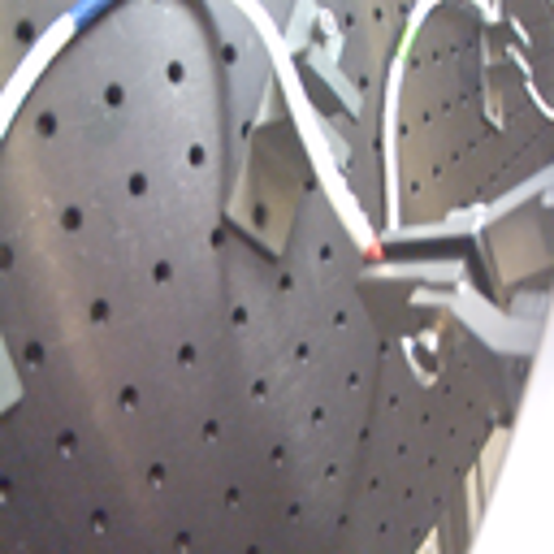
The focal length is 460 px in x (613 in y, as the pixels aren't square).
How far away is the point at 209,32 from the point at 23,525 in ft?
0.49

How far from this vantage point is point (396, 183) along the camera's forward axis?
226 mm

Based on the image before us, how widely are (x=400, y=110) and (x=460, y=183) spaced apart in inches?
2.70

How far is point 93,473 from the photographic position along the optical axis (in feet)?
0.46

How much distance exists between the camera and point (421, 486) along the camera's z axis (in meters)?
0.26

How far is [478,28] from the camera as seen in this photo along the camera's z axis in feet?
0.96

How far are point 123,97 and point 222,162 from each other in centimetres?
4.2

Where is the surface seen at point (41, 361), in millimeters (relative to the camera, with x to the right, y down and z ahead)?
(-77, 19, 131)

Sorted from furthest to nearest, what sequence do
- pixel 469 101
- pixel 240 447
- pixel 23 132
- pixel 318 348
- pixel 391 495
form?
pixel 469 101
pixel 391 495
pixel 318 348
pixel 240 447
pixel 23 132

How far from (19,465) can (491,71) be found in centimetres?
32.6

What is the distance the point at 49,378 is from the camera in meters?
0.13

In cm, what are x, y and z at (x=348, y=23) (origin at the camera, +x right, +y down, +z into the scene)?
(3.4, -9.8, 21.5)

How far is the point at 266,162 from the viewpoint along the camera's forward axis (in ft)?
0.58

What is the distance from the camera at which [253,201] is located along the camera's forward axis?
0.17m

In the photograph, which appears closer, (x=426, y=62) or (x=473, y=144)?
(x=426, y=62)

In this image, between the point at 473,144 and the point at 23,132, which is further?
the point at 473,144

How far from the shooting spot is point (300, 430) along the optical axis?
196 mm

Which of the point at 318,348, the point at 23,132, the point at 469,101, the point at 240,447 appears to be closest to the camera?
the point at 23,132

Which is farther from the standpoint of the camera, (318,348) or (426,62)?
(426,62)

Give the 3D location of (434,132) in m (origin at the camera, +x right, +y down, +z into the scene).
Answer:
(0.092, -0.066, 0.256)

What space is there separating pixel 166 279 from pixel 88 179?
39 mm

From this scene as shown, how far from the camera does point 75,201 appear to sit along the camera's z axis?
135 mm

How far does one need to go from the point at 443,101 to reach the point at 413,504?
186mm
